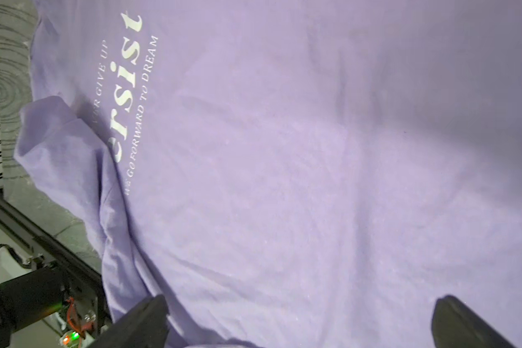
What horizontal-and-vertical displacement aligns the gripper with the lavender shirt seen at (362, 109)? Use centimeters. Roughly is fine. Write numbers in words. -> right by four centimetres, up by three centimetres
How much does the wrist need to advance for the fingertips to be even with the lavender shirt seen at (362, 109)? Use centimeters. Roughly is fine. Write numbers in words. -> eleven centimetres
